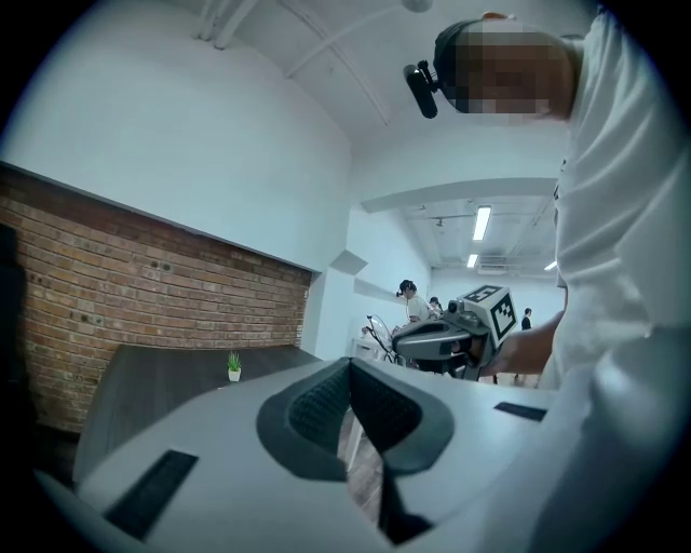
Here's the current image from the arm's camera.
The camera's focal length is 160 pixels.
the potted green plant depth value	24 in
